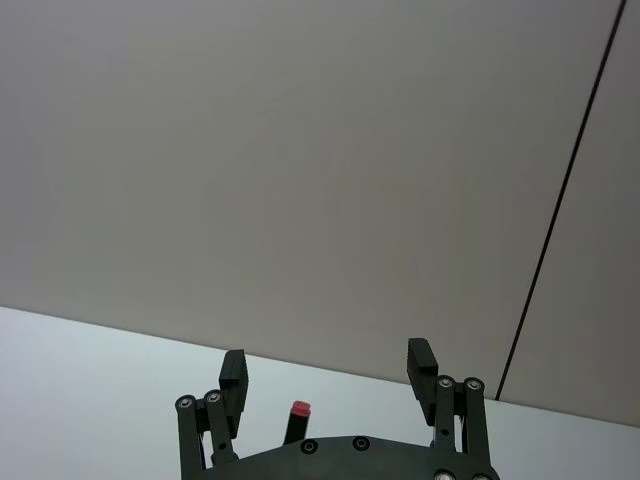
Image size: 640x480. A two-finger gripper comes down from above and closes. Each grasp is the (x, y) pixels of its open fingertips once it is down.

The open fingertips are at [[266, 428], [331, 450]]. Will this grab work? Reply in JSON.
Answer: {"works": true}

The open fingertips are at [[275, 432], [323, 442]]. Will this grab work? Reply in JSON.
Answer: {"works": true}

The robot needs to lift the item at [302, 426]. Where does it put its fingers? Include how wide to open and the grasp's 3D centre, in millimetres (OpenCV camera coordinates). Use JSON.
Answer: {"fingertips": [[274, 434], [323, 442]], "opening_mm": 34, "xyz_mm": [-13, 139, 275]}

